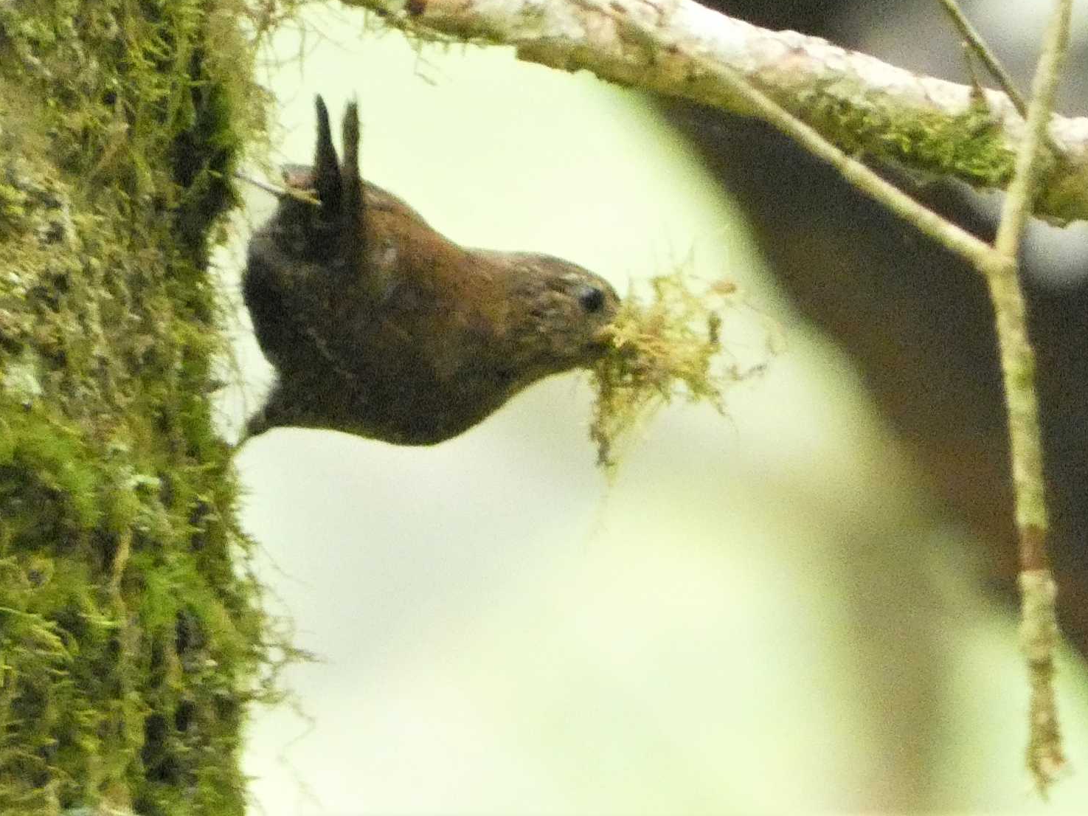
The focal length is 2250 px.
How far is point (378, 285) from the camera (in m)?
0.480
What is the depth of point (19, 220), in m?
0.418
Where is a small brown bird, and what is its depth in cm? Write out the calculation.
Pixel: (402, 311)
Endpoints: (245, 269), (595, 360)
Apparent size = sqrt((595 - 245)^2 + (360 - 269)^2) = 362 px
Real size: about 7.9 cm
Depth = focal length * real size / apparent size = 2250 * 7.9 / 362 = 49.1 cm
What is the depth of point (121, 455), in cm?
42.0
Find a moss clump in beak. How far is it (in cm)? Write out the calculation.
Pixel: (663, 357)
Endpoints: (592, 440), (728, 281)
Apparent size = sqrt((728 - 592)^2 + (440 - 281)^2) = 209 px
Real size: about 4.7 cm
Depth = focal length * real size / apparent size = 2250 * 4.7 / 209 = 50.6 cm
